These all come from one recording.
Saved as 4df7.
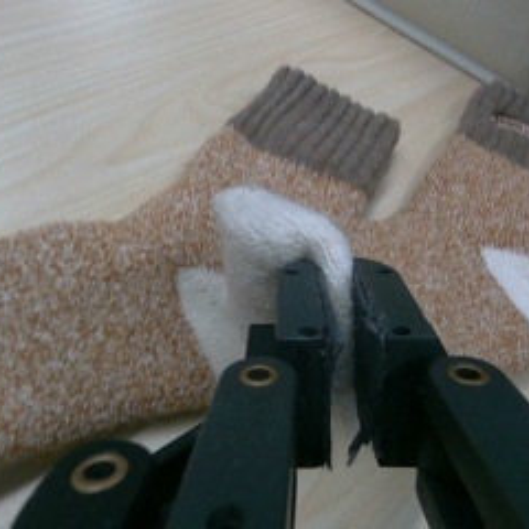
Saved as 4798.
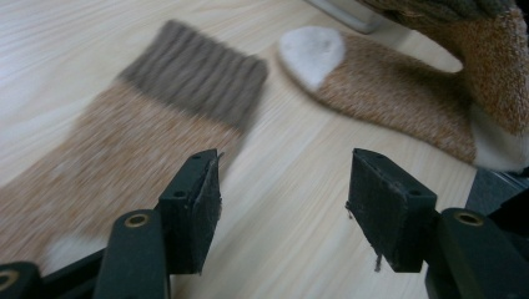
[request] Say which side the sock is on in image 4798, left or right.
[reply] left
